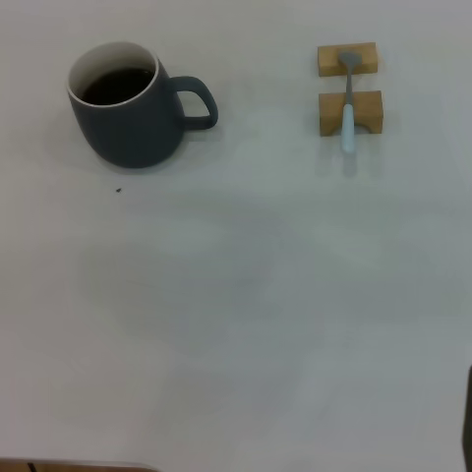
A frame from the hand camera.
Does the width of the grey cup near (127, 106) exceed 200 mm? True or false?

False

If the blue spoon near (346, 102) stays put, which way does the grey cup near (127, 106) go to reach it, right or left?

right

